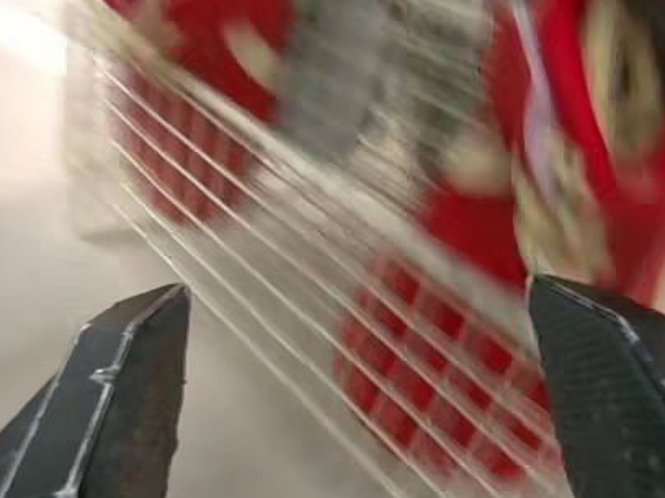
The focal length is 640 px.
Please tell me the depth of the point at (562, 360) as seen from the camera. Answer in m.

0.092 m

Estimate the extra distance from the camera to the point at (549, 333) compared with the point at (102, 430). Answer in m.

0.033 m

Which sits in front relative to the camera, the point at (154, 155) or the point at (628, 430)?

the point at (628, 430)

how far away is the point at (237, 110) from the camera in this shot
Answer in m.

0.213 m

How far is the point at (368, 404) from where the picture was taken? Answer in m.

0.228 m

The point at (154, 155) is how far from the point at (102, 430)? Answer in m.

0.205 m

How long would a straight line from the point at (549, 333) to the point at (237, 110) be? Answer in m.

0.145 m

